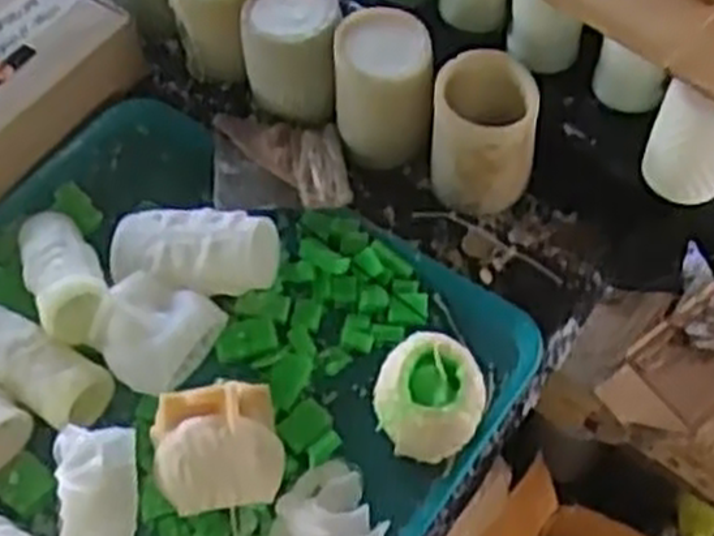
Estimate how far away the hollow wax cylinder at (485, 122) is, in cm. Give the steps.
Edges: (489, 49), (481, 215)
Physical size: about 13.6 cm
Size in the image = sqrt((489 - 481)^2 + (215 - 49)^2) = 166 px
Focal length: about 1040 px
Distance = focal length * physical size / size in the image = 1040 * 13.6 / 166 = 85.2 cm
